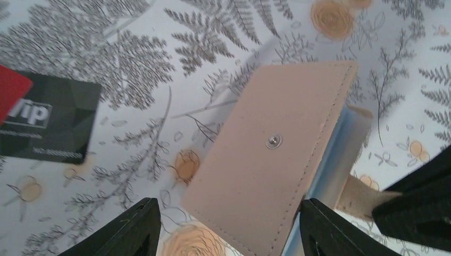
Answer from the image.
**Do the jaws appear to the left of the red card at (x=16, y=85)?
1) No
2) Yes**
1

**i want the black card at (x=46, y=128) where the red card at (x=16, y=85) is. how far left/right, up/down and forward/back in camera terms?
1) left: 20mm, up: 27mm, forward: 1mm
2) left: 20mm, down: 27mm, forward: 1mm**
1

